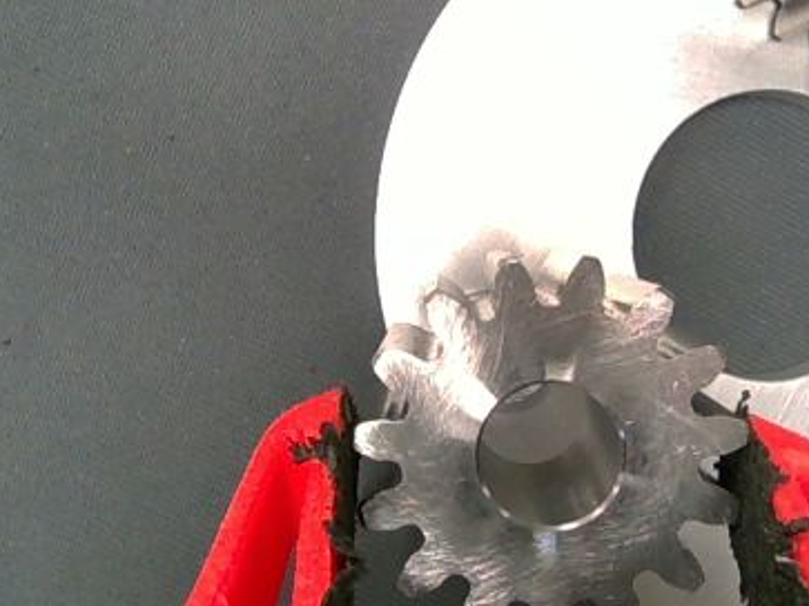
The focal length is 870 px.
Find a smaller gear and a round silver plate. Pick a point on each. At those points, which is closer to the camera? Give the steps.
Smaller gear: at (547, 471), depth ≈ 8.9 cm
Round silver plate: at (509, 123), depth ≈ 14.8 cm
Compare the depths: 8.9 < 14.8
Answer: smaller gear
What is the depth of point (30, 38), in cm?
14.5
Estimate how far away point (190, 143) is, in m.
0.148
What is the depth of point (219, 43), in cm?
14.9
